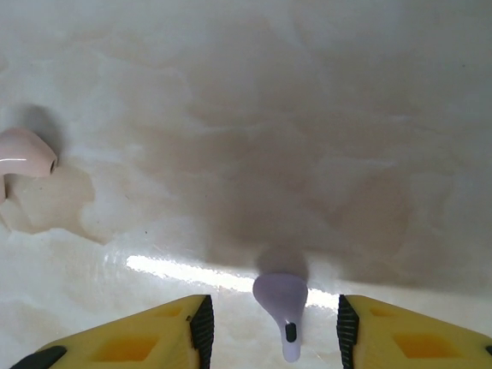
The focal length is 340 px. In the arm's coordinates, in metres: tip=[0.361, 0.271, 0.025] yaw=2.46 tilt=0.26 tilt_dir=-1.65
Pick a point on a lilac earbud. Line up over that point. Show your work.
Lilac earbud: pixel (281, 294)
Going straight down, the gripper lands at: (281, 289)
Error right in the image ≈ 0.000 m
Error up in the image ≈ -0.001 m
Image right, in the arm's axes = (cos(yaw), sin(yaw)) = (cos(2.46), sin(2.46)) = (-0.777, 0.630)
Image up, in the arm's axes = (-sin(yaw), cos(yaw)) = (-0.630, -0.777)
Move = error right × image right + error up × image up = 0.000 × (-0.777, 0.630) + (-0.001) × (-0.630, -0.777) = (0.001, 0.001) m
Target = tip + move = (0.361, 0.271) + (0.001, 0.001) = (0.362, 0.272) m
Length of the move = √(0.001² + 0.001²) = 0.001 m
Already lined up (within 0.02 m)? 0.001 < 0.02, so yes
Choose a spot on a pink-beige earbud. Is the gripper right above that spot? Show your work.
Pink-beige earbud: pixel (25, 151)
Going straight down, the gripper lands at: (281, 289)
Error right in the image ≈ -0.073 m
Error up in the image ≈ 0.044 m
Image right, in the arm's axes = (cos(yaw), sin(yaw)) = (cos(2.46), sin(2.46)) = (-0.777, 0.630)
Image up, in the arm's axes = (-sin(yaw), cos(yaw)) = (-0.630, -0.777)
Move = error right × image right + error up × image up = -0.073 × (-0.777, 0.630) + 0.044 × (-0.630, -0.777) = (0.029, -0.080) m
Target = tip + move = (0.361, 0.271) + (0.029, -0.080) = (0.390, 0.191) m
Length of the move = √(0.029² + (-0.080)²) = 0.085 m
Lined up (within 0.02 m)? 0.085 ≥ 0.02, so no
